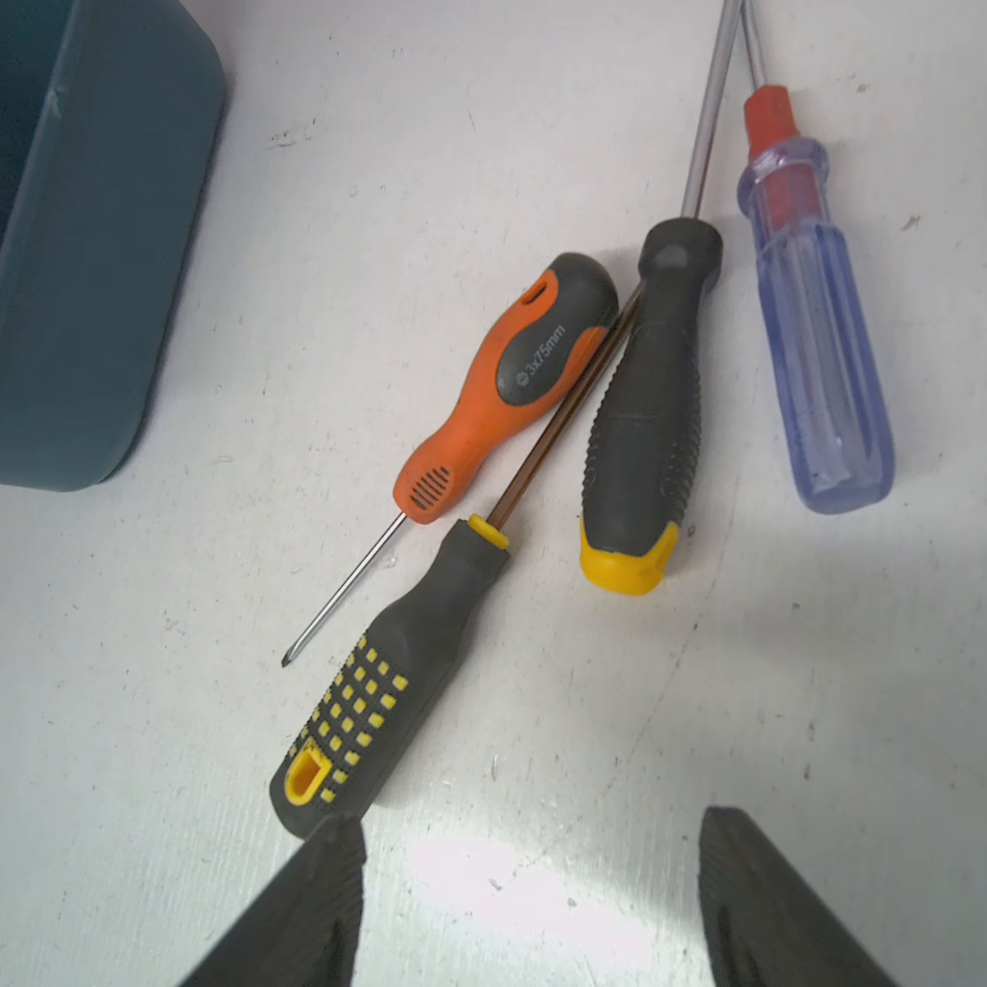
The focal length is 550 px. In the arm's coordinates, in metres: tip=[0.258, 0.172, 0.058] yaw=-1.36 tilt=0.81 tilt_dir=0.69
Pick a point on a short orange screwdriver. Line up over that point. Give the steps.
Short orange screwdriver: pixel (540, 344)
Going straight down, the gripper lands at: (598, 777)
Error right in the picture: about -0.005 m
Error up in the picture: about 0.101 m
Picture right, in the arm's axes = (cos(yaw), sin(yaw)) = (cos(-1.36), sin(-1.36)) = (0.209, -0.978)
Picture up, in the arm's axes = (-sin(yaw), cos(yaw)) = (0.978, 0.209)
Move = error right * picture right + error up * picture up = -0.005 * (0.209, -0.978) + 0.101 * (0.978, 0.209) = (0.098, 0.026) m
Target = tip + move = (0.258, 0.172) + (0.098, 0.026) = (0.356, 0.198) m
Length of the move = sqrt(0.098^2 + 0.026^2) = 0.101 m
Lined up before the move (within 0.02 m)? 0.101 >= 0.02, so no
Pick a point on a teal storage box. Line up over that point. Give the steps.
Teal storage box: pixel (20, 272)
Going straight down, the gripper lands at: (598, 777)
Error right in the picture: about -0.191 m
Error up in the picture: about 0.152 m
Picture right, in the arm's axes = (cos(yaw), sin(yaw)) = (cos(-1.36), sin(-1.36)) = (0.209, -0.978)
Picture up, in the arm's axes = (-sin(yaw), cos(yaw)) = (0.978, 0.209)
Move = error right * picture right + error up * picture up = -0.191 * (0.209, -0.978) + 0.152 * (0.978, 0.209) = (0.109, 0.219) m
Target = tip + move = (0.258, 0.172) + (0.109, 0.219) = (0.367, 0.391) m
Length of the move = sqrt(0.109^2 + 0.219^2) = 0.245 m
Lined up before the move (within 0.02 m)? 0.245 >= 0.02, so no
